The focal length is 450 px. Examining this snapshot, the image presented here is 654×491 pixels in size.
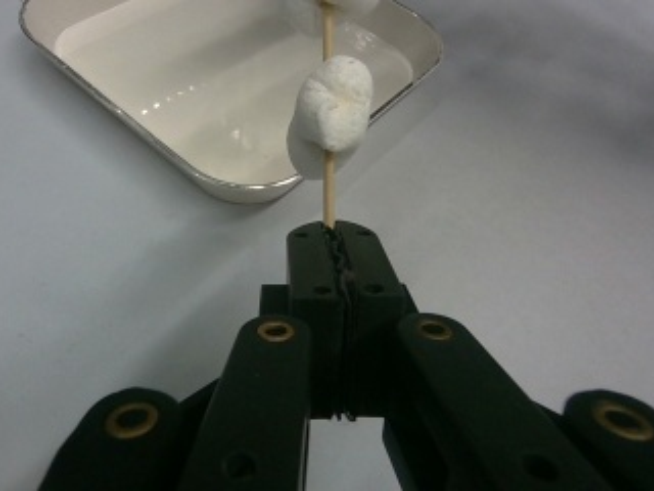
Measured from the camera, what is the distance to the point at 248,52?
216mm

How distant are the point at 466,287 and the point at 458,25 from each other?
0.172m

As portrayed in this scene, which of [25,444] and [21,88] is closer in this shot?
[25,444]

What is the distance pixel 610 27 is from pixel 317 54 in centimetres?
19.8

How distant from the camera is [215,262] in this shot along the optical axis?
156 mm

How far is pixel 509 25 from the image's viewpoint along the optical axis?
0.274 meters

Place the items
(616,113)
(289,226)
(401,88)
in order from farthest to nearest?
(616,113) → (401,88) → (289,226)

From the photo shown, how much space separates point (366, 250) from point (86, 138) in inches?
5.46

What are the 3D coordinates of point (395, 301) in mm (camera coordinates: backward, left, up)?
(-80, -12, -10)

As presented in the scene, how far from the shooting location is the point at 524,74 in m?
0.251

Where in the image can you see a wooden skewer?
(328, 195)

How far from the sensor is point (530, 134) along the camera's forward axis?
22.6 centimetres

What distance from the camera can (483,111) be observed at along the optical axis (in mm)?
228

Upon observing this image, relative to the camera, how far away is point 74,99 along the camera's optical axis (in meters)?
0.182

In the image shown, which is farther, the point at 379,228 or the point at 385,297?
the point at 379,228

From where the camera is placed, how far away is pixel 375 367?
3.19 inches

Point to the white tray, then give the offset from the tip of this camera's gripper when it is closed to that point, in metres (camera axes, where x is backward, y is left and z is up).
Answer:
[164,148], offset (-0.041, 0.057, 0.043)

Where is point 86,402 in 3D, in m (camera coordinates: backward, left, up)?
(-0.124, 0.071, -0.046)

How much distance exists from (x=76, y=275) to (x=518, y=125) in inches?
8.24
